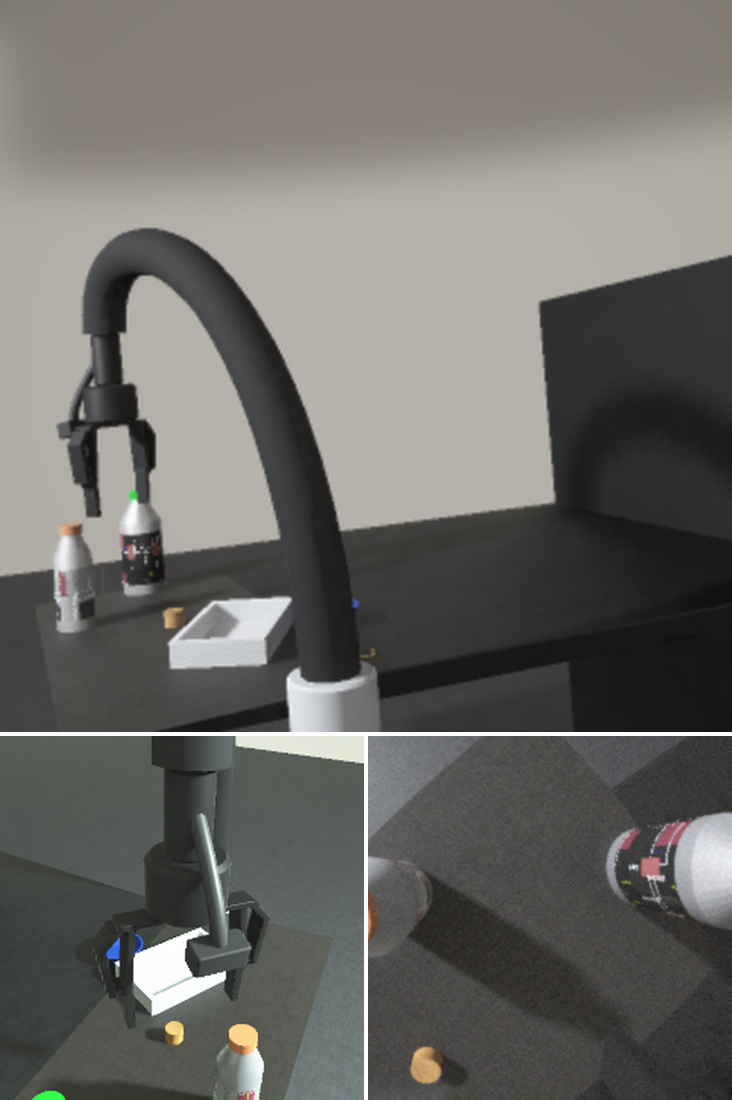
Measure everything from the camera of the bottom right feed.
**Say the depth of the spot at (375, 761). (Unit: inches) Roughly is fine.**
Close to 31in.

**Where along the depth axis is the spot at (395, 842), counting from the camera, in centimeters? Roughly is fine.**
It's 23cm away.

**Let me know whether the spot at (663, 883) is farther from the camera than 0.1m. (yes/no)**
yes

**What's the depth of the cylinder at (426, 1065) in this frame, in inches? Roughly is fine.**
10in.

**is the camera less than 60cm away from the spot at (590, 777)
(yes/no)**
yes

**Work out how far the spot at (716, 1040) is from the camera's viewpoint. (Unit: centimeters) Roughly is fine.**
It's roughly 35cm from the lens.

